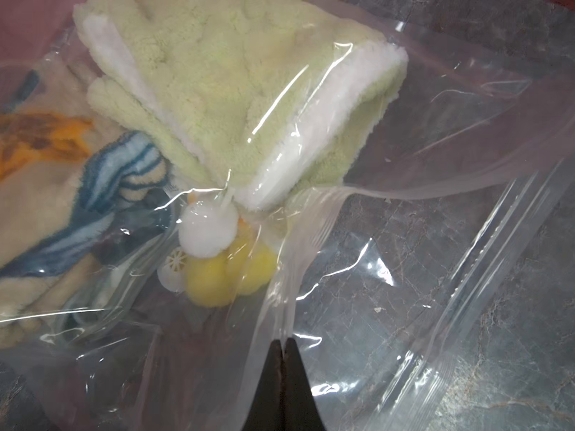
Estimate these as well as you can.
* **further back: the surface at (508, 171) or the surface at (335, 100):** the surface at (508, 171)
* **camera depth of the surface at (565, 51):** 0.262 metres
* **camera-to-surface at (243, 380) distance:** 0.211 metres
* **the surface at (516, 355) range from camera:** 0.189 metres
* **estimated depth of the surface at (179, 264):** 0.242 metres
* **estimated 3D distance, the surface at (508, 171) to the surface at (516, 355):** 0.150 metres
* **the surface at (568, 184) → the surface at (179, 264) length:** 0.370 metres
